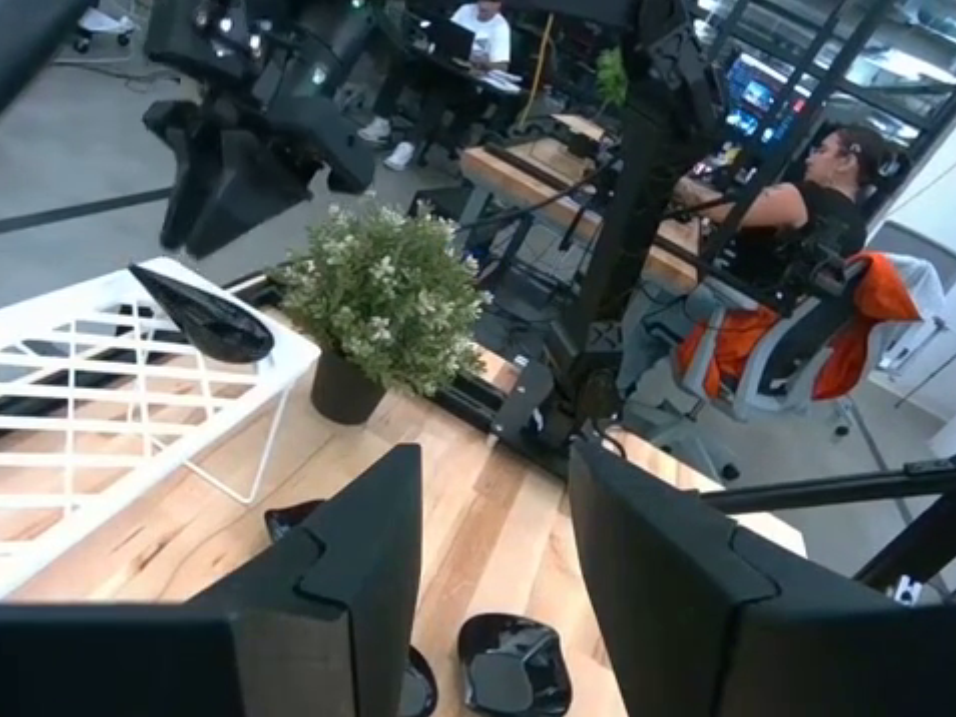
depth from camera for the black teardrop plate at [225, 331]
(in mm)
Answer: ~413mm
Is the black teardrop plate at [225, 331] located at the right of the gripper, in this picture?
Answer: no
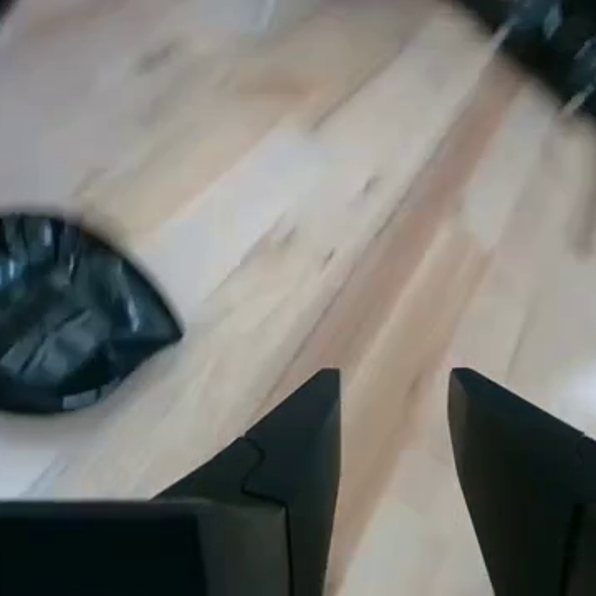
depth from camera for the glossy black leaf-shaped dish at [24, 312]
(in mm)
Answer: ~221mm
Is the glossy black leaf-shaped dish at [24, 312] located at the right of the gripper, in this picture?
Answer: no
